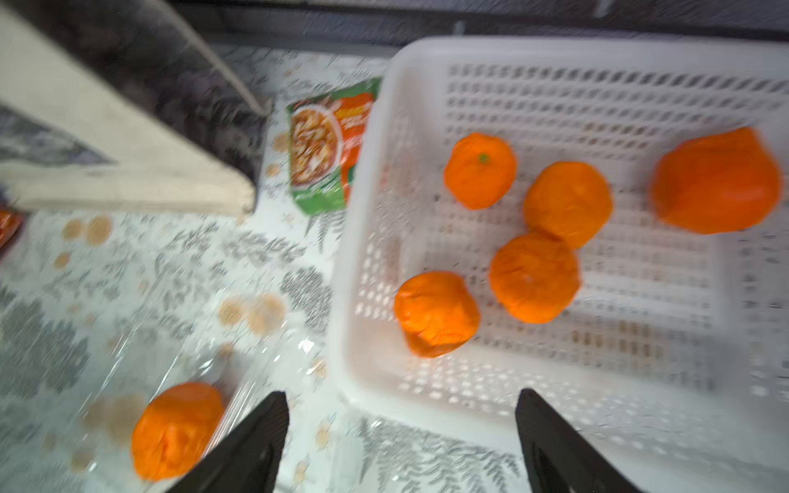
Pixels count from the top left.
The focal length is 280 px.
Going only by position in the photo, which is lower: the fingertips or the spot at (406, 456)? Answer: In the photo, the spot at (406, 456) appears lower than the fingertips.
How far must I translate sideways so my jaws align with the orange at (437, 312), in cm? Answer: 2.8 centimeters to the right.
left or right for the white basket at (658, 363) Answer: Right!
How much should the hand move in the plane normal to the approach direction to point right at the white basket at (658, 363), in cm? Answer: Move 22.5 centimeters to the right and 10.2 centimeters down.
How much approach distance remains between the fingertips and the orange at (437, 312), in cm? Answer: Approx. 10.0 centimeters.
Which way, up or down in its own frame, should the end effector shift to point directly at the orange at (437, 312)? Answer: In the tool frame, pointing straight at the orange at (437, 312) requires the gripper to move down.
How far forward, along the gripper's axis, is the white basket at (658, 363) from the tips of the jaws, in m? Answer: Something like 0.112 meters.
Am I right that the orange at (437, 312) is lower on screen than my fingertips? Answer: No.
